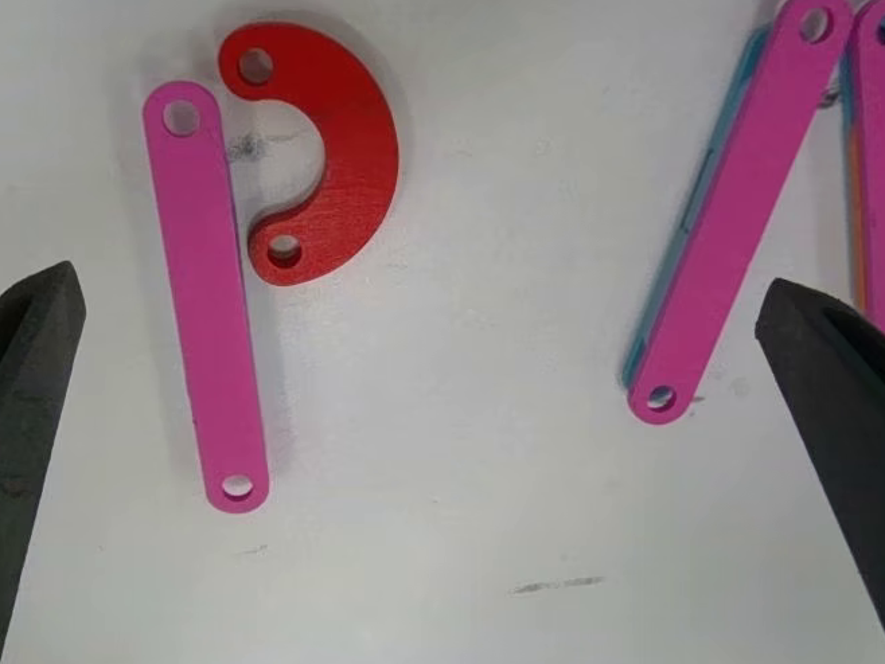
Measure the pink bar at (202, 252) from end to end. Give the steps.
Real size ≈ 12.9 cm
Opposite edges: (176, 84), (244, 512)
Size in the image = √((244 − 176)² + (512 − 84)²) = 433 px
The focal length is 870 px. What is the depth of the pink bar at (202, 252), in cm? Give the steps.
Depth = focal length × real size / size in the image = 870 × 12.9 / 433 = 25.9 cm
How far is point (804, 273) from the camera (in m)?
0.270
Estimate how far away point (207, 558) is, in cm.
29.1
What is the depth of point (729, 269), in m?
0.253
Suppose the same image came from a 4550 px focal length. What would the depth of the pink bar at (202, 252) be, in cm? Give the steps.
Depth = focal length × real size / size in the image = 4550 × 12.9 / 433 = 135.6 cm
